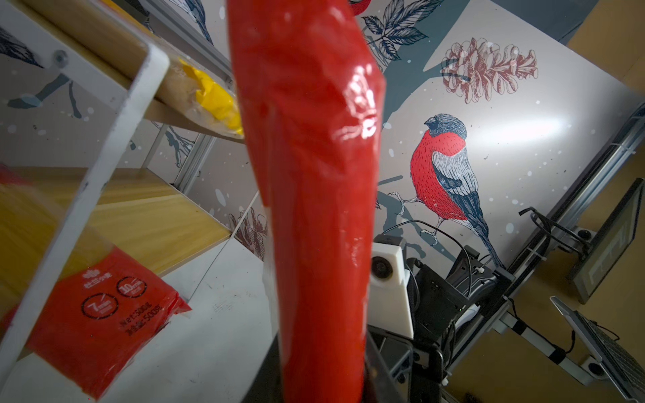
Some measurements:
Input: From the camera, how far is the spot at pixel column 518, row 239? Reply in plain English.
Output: In this image, the depth of the spot at pixel column 518, row 239 is roughly 25.4 inches.
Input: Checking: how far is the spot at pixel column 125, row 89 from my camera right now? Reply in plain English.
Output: The distance between the lens and the spot at pixel column 125, row 89 is 4.3 inches.
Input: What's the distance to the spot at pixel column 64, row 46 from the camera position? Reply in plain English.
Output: The estimated depth of the spot at pixel column 64, row 46 from the camera is 4.4 inches.
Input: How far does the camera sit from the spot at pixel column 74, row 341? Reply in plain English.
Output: From the viewpoint of this photo, the spot at pixel column 74, row 341 is 5.8 inches away.
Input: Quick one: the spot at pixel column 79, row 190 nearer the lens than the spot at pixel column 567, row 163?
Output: Yes
